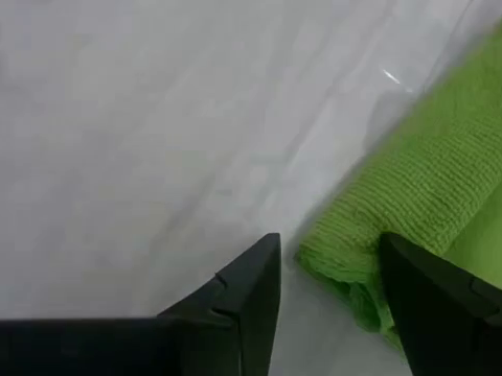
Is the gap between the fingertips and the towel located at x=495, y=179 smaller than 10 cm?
Yep

